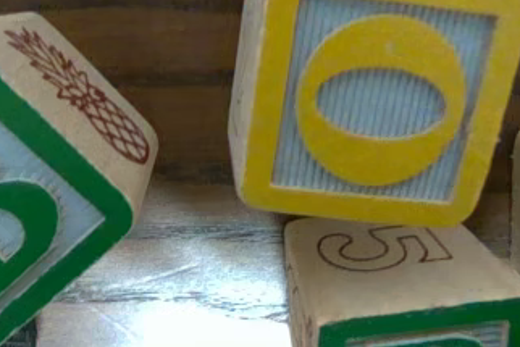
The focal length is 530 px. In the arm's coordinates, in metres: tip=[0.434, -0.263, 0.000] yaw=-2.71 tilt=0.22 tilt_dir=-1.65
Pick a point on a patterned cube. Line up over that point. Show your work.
Patterned cube: at (410, 307)
Going straight down, the gripper lands at: (242, 311)
Offset right in the image ~ 0.020 m
Offset up in the image ~ 0.019 m
Image right, in the arm's axes = (cos(yaw), sin(yaw)) = (cos(-2.71), sin(-2.71)) = (-0.908, -0.418)
Image up, in the arm's axes = (-sin(yaw), cos(yaw)) = (0.418, -0.908)
Move = offset right * image right + offset up * image up = 0.020 * (-0.908, -0.418) + 0.019 * (0.418, -0.908) = (-0.010, -0.026) m
New position = tip + move = (0.434, -0.263) + (-0.010, -0.026) = (0.424, -0.289) m
Length of the move = sqrt((-0.010)**2 + (-0.026)**2) = 0.028 m
Lined up before the move (within 0.02 m)? 0.028 >= 0.02, so no
